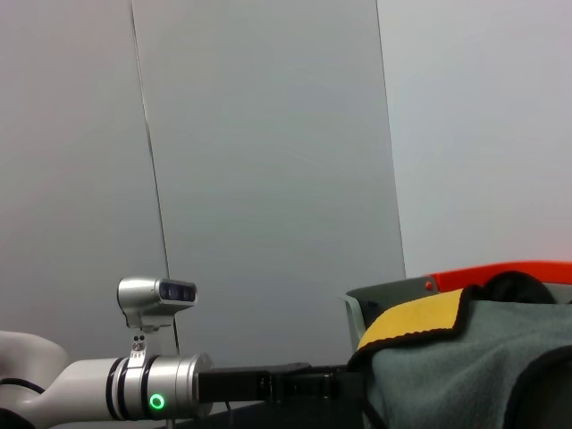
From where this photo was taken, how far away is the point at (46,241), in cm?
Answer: 78
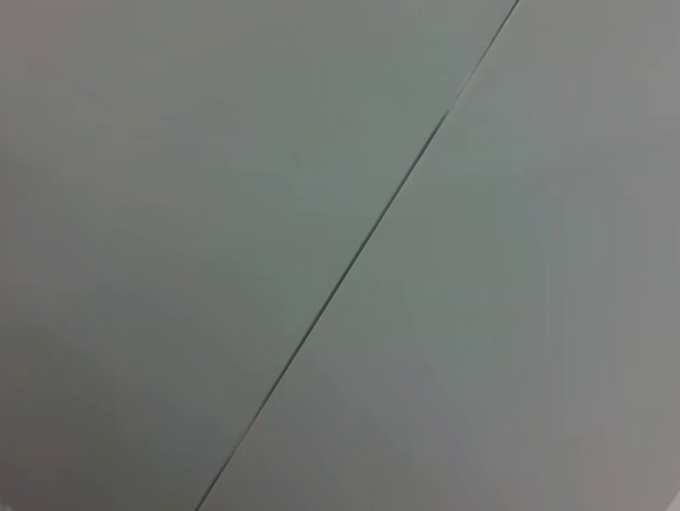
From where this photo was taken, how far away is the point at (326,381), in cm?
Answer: 80
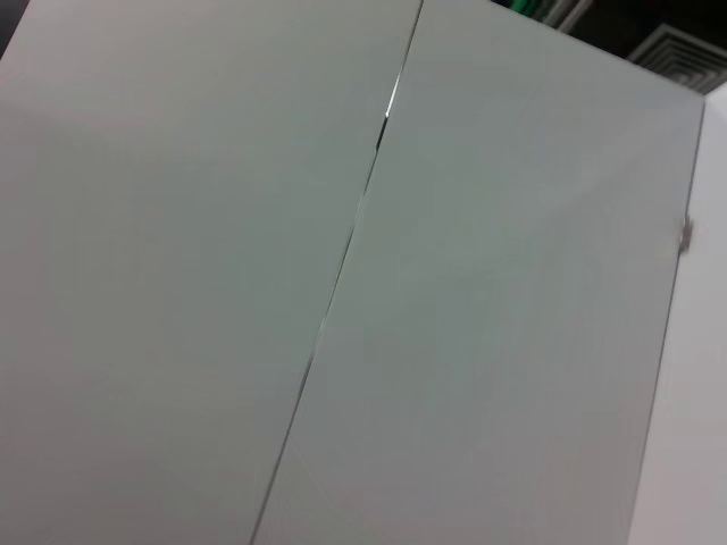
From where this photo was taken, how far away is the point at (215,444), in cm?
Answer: 72
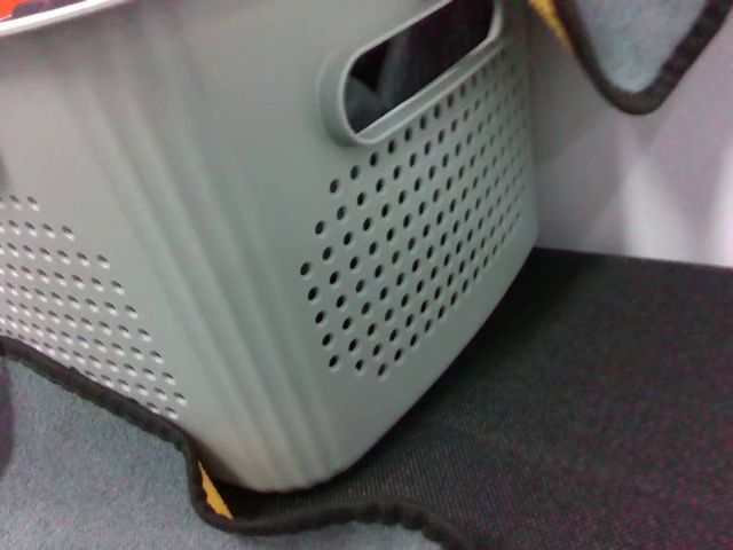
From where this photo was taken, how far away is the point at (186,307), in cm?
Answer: 26
